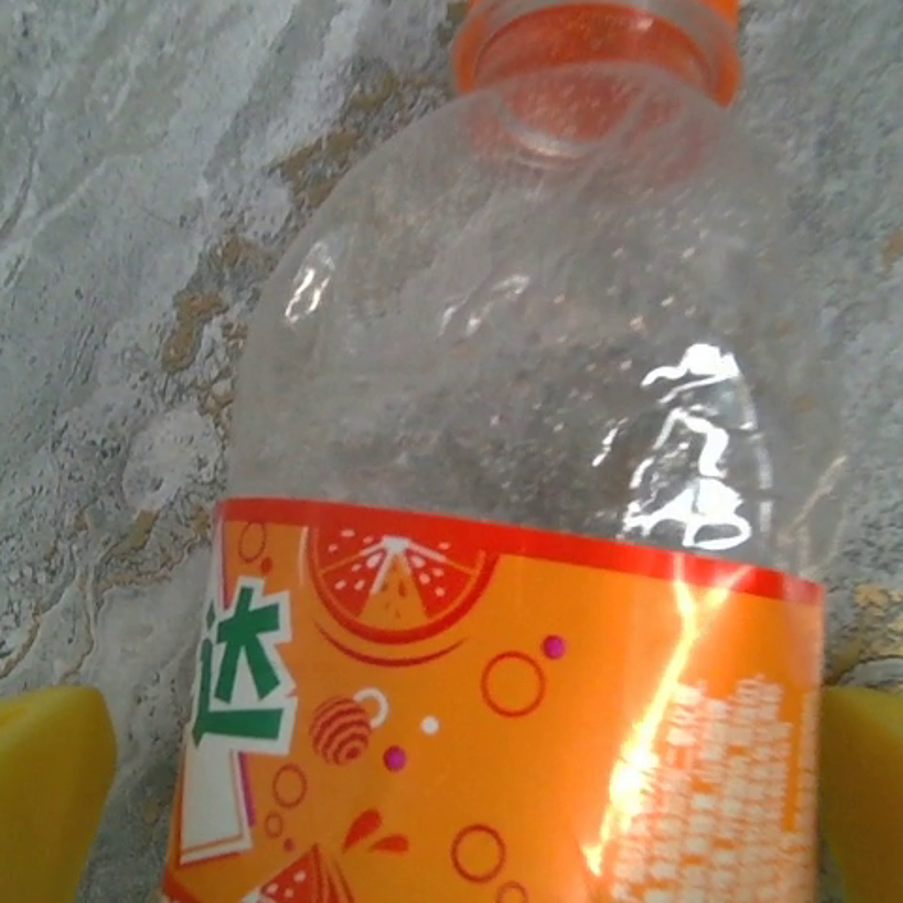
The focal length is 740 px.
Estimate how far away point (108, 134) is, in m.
0.114
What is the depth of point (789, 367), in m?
0.096
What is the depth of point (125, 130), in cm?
11.4
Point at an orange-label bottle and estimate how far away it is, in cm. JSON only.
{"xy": [450, 710], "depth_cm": 4.9}
